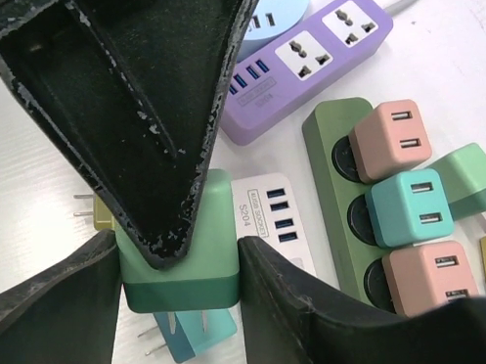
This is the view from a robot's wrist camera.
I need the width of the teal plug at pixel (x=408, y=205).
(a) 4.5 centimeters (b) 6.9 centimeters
a
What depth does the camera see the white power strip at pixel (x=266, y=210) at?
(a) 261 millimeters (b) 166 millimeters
a
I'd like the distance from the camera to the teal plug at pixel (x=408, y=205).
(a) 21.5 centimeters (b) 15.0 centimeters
a
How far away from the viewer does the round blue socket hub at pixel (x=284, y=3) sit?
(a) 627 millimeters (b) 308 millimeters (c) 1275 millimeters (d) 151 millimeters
b
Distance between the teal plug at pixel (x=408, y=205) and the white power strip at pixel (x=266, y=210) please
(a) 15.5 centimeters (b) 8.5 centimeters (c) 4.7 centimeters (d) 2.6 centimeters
b
